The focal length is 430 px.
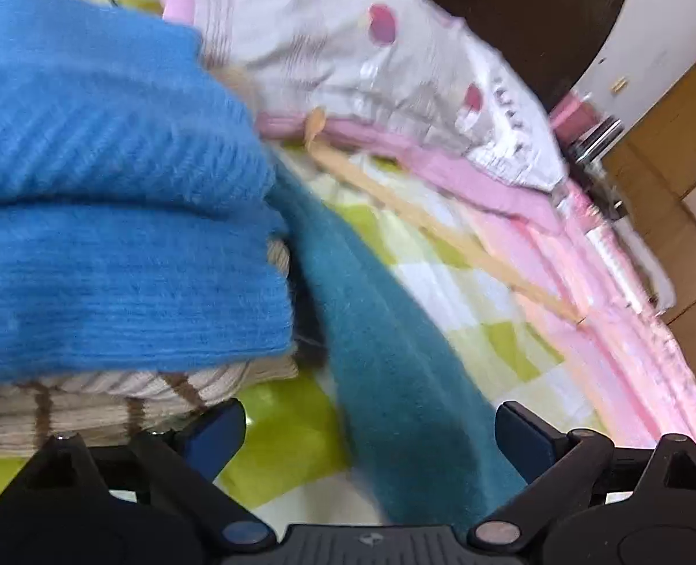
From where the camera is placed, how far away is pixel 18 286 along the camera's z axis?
0.07m

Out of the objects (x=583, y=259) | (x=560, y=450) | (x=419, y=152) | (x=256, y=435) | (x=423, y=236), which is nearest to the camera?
(x=560, y=450)

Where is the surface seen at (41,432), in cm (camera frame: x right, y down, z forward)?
(-8.6, 4.0, 9.1)

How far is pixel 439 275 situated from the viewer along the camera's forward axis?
317 mm

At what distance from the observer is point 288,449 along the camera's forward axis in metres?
0.15

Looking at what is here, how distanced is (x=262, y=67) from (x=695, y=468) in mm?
311

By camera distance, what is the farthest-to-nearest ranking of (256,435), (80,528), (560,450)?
(256,435) > (560,450) > (80,528)

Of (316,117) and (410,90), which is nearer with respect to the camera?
(316,117)

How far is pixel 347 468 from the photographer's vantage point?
15.6 centimetres

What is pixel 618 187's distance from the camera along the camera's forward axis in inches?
71.85

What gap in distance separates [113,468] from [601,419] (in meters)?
0.40

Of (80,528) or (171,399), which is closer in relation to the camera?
(80,528)

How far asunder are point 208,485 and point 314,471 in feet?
0.28

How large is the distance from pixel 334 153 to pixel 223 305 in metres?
0.24

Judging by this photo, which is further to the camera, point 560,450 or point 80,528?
point 560,450

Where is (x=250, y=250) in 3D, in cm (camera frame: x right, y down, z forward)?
(-2.8, -0.9, 12.0)

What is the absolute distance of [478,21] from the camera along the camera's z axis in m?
0.74

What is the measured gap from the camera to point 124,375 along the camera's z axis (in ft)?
0.31

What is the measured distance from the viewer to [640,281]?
1005 mm

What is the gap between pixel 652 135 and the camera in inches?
65.10

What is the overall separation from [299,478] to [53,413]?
89 millimetres

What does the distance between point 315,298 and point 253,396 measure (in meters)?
0.04

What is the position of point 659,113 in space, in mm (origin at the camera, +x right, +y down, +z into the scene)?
(1538, -882, 1613)
